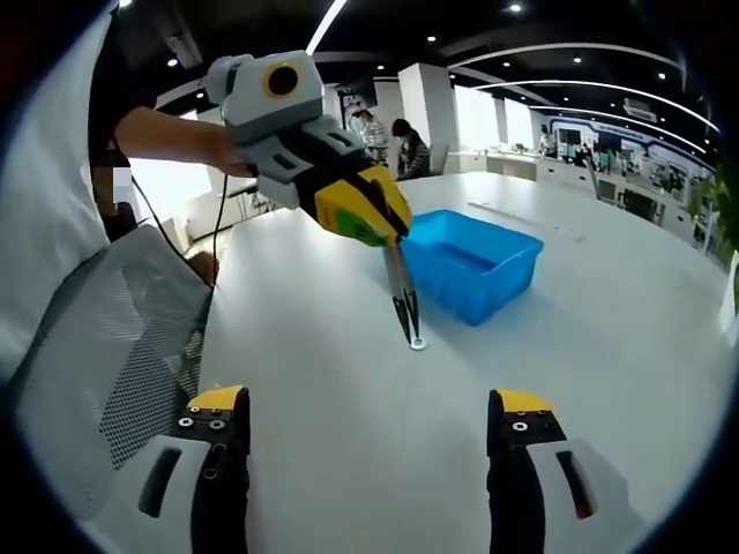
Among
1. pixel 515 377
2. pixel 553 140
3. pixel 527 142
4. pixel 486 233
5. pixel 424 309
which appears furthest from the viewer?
pixel 527 142

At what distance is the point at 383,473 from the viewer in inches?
4.19

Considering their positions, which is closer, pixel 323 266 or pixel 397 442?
pixel 397 442

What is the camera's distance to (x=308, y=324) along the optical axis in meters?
0.23

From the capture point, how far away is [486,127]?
403.5 centimetres

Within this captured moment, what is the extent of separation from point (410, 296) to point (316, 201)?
0.276ft

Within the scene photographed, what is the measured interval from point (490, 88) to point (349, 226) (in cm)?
619.5

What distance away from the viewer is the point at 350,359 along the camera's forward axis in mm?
189

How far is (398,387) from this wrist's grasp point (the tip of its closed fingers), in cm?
3.9

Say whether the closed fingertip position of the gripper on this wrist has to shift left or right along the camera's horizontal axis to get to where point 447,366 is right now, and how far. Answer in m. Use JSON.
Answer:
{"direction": "right", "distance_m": 0.053}

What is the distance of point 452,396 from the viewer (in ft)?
0.48

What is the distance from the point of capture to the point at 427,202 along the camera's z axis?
0.58 meters

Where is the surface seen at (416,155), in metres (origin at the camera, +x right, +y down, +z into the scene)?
(0.409, -1.169, 1.999)

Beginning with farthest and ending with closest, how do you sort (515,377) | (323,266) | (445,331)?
1. (323,266)
2. (445,331)
3. (515,377)

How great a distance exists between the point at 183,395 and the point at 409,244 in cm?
28.6

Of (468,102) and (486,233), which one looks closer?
(486,233)

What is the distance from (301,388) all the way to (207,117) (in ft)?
15.58

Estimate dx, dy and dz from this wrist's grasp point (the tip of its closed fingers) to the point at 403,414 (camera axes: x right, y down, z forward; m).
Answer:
(0.016, 0.024, 0.015)

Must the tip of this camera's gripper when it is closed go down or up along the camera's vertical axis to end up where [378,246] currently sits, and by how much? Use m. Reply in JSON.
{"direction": "up", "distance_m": 0.081}

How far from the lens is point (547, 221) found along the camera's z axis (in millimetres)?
410

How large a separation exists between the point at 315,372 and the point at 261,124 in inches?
7.58

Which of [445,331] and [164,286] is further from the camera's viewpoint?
[164,286]

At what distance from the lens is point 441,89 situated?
308.9 centimetres

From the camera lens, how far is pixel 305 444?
126 millimetres

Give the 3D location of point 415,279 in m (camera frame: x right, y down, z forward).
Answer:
(0.047, -0.003, 0.261)

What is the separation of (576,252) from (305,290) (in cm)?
41.3

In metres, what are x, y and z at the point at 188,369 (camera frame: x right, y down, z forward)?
(-0.201, 0.096, 0.200)
